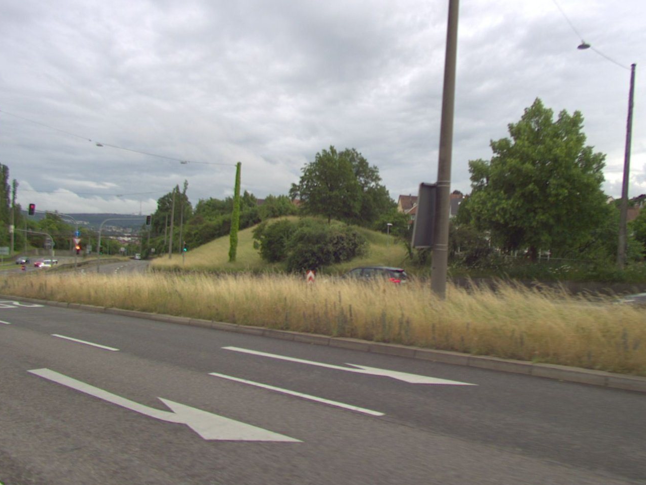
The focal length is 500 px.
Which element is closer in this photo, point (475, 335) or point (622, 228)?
point (475, 335)

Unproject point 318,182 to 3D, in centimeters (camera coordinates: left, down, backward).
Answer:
(57, -820, -7106)

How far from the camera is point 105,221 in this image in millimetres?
51317

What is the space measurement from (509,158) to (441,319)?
940 inches

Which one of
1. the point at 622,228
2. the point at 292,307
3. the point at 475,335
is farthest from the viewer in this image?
the point at 622,228

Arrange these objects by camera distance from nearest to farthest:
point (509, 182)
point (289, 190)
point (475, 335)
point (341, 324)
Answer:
1. point (475, 335)
2. point (341, 324)
3. point (509, 182)
4. point (289, 190)

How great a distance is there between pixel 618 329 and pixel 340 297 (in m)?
5.77

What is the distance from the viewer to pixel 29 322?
42.5 feet

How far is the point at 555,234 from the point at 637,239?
8535 mm

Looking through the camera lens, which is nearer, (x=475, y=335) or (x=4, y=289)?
(x=475, y=335)

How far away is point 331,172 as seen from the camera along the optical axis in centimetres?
6165

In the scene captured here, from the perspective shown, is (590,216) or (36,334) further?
(590,216)

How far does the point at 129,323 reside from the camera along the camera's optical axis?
12.9 m

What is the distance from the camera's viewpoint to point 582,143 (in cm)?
2984

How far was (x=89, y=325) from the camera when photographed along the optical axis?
12497 millimetres

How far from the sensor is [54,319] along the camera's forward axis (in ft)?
46.2

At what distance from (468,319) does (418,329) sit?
0.99 m

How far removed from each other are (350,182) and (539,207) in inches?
1358

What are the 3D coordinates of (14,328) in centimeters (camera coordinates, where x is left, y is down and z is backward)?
(720, 195, -1184)

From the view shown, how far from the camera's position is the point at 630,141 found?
91.6 ft

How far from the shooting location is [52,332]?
11.1 metres

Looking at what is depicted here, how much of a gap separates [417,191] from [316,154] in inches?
2062

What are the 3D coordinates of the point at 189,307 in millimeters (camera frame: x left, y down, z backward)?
(3802, 1784, -14331)
